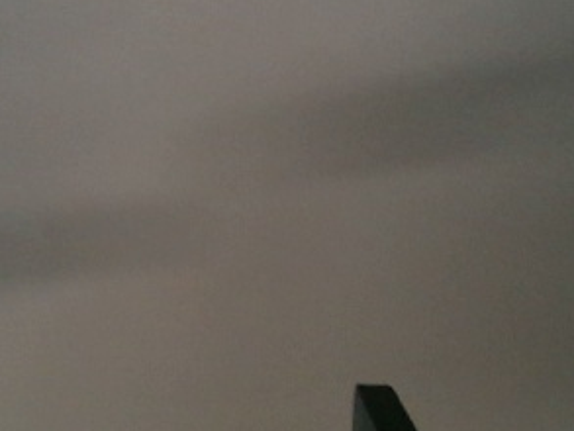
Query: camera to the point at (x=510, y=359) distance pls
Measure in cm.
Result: 35.2 cm
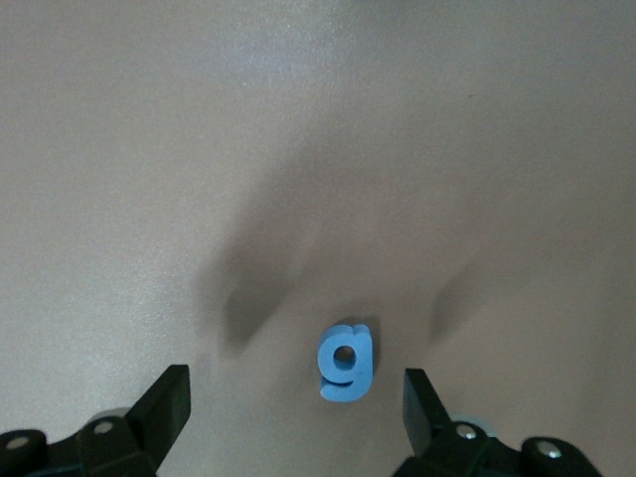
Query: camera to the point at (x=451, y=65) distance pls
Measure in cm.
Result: 14.8 cm
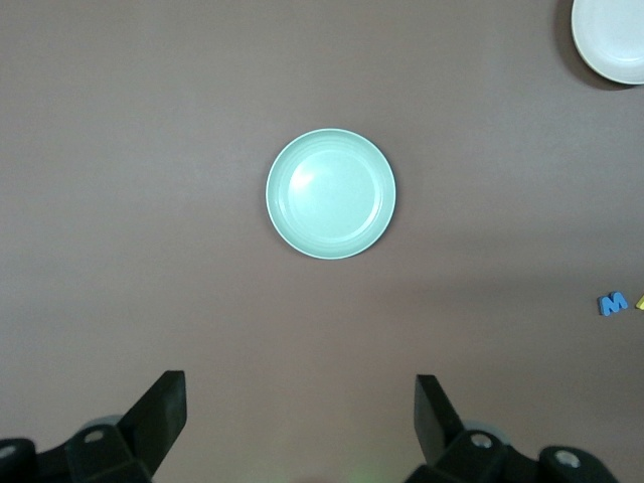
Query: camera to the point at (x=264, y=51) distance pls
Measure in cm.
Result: 60.0 cm
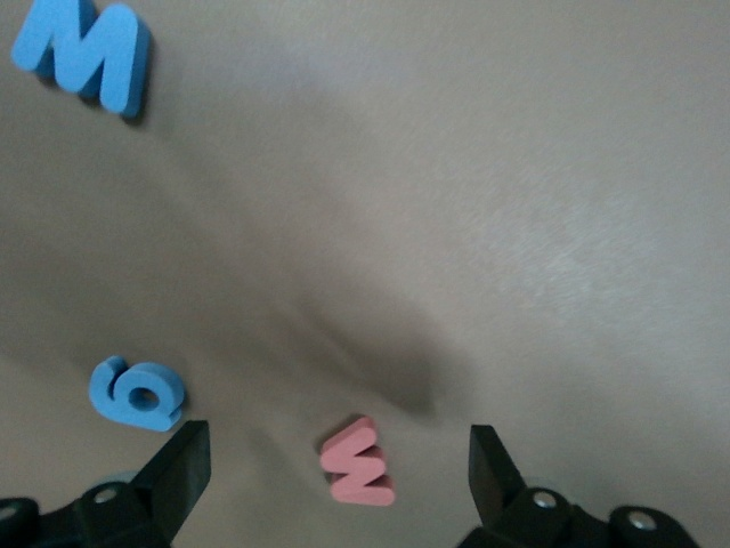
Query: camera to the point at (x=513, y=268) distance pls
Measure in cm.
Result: 16.0 cm
